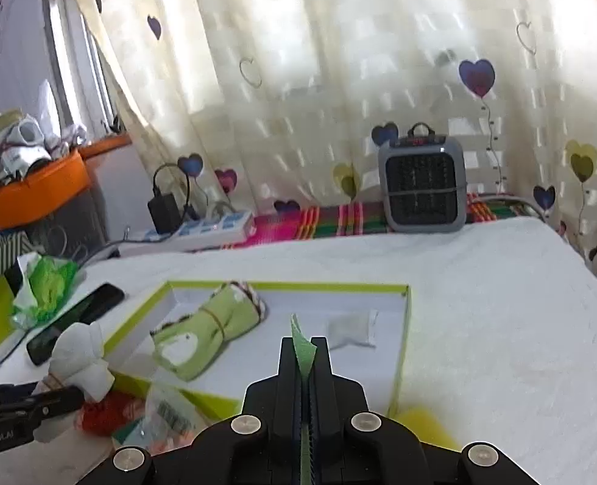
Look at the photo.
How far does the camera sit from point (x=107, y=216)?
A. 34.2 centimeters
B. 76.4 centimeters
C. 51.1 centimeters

B

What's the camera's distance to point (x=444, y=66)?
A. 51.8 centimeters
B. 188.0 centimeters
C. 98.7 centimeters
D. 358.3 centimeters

A

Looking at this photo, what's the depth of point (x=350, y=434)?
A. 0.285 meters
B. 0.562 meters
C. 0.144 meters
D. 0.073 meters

D

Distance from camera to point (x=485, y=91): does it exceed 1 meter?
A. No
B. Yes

A

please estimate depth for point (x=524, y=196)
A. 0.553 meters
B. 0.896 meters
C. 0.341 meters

A

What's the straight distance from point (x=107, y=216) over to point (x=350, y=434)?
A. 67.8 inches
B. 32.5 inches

B

